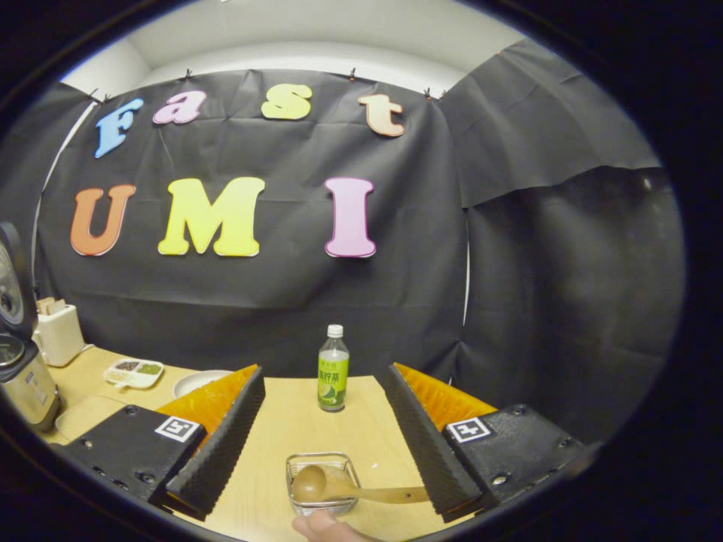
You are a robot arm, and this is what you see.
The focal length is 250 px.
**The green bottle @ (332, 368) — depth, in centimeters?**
41.2 centimeters

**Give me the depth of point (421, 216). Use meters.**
0.833 meters

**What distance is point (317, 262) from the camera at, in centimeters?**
72.5 centimeters

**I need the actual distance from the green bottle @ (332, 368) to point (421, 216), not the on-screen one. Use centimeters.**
65.3 centimeters

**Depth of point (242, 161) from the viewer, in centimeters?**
66.4 centimeters

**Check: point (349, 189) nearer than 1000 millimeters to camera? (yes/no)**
Yes

